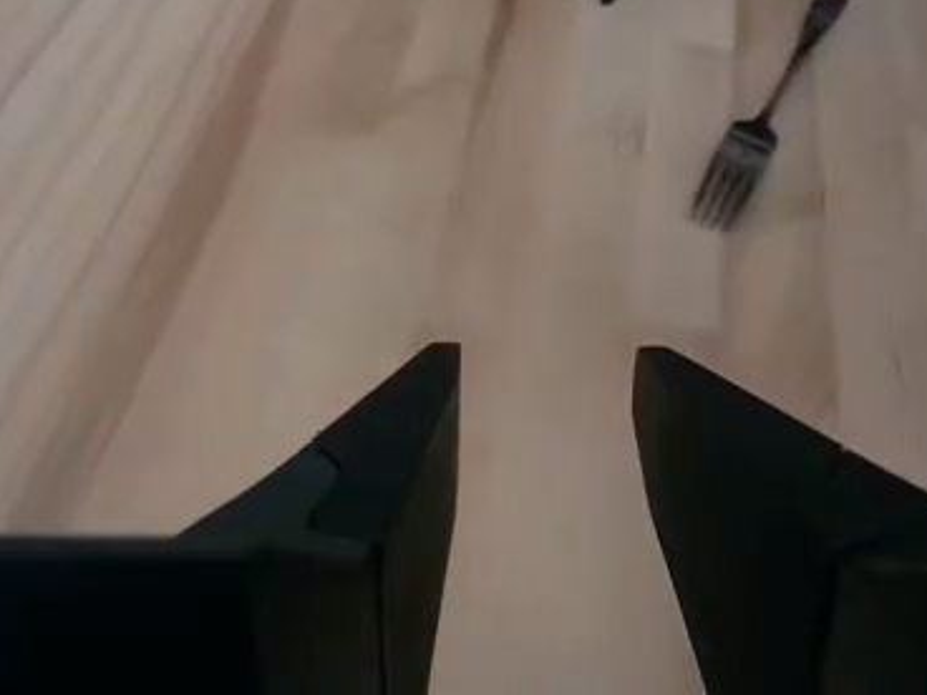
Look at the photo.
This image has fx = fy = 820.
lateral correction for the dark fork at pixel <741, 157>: Right.
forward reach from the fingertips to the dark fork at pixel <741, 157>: 306 mm.
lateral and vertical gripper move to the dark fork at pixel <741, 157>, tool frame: Right by 117 mm, down by 41 mm.
